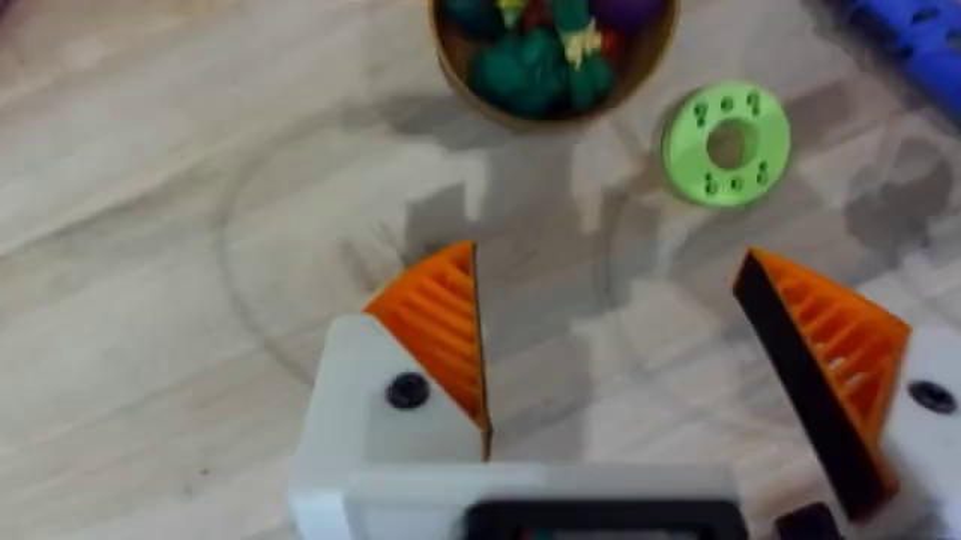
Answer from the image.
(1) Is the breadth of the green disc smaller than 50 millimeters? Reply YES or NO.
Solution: NO
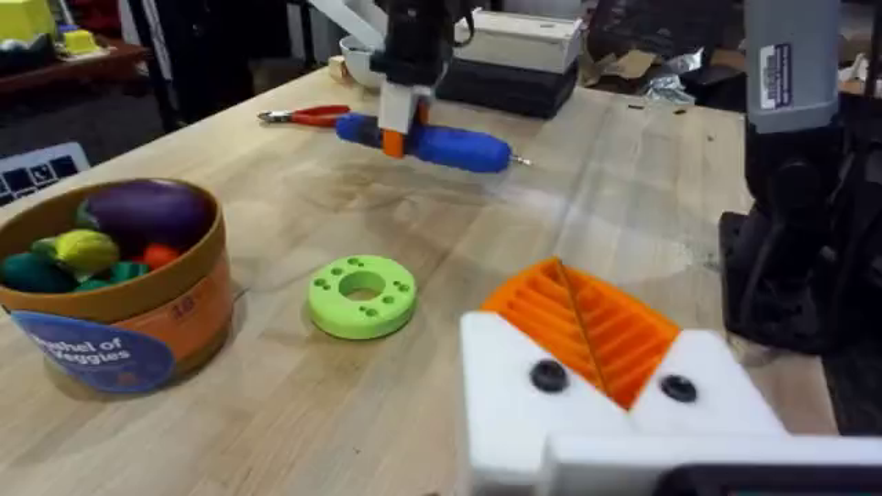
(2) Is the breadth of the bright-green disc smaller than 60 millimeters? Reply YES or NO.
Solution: NO
